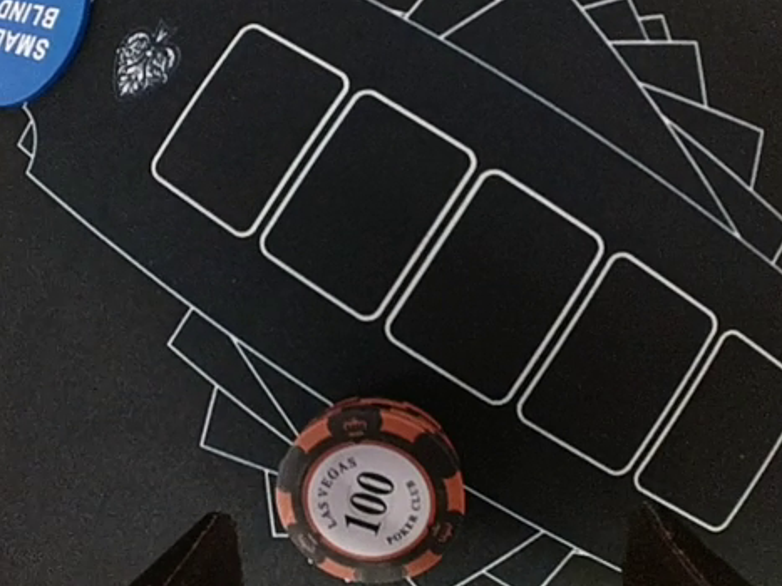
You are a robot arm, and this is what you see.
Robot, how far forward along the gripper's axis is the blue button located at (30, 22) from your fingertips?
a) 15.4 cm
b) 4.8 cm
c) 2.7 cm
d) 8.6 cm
d

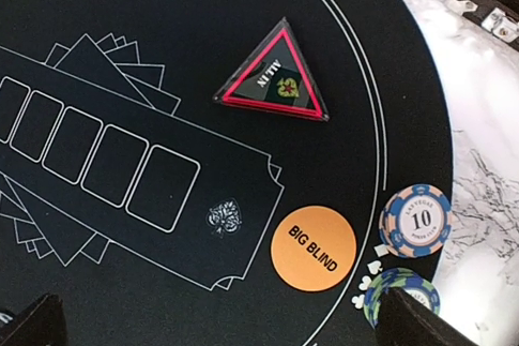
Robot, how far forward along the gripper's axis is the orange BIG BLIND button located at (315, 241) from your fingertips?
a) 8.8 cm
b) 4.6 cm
a

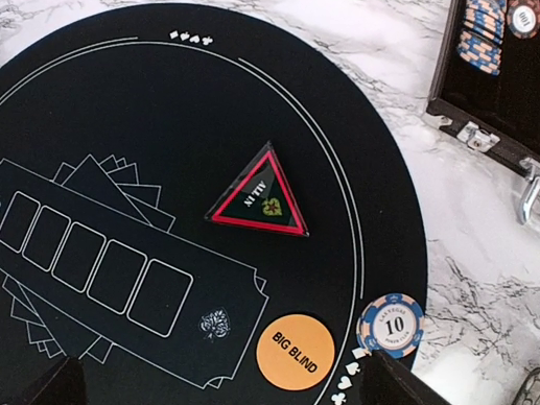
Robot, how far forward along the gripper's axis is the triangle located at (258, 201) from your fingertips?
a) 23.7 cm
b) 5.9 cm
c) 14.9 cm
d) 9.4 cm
c

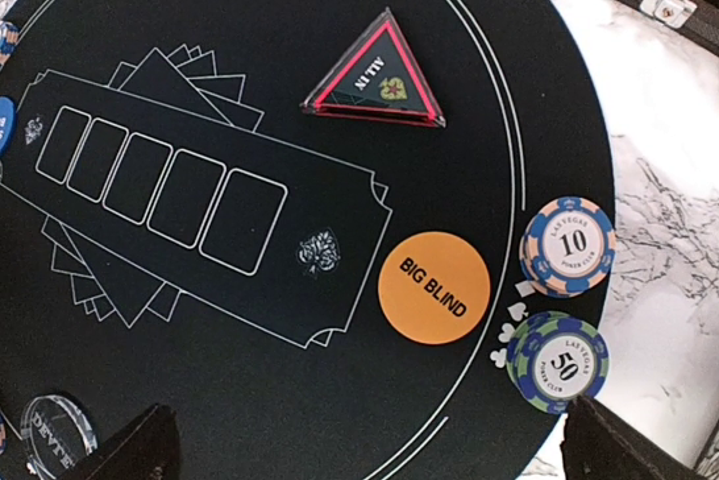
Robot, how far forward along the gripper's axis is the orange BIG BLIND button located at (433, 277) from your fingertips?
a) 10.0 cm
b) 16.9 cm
a

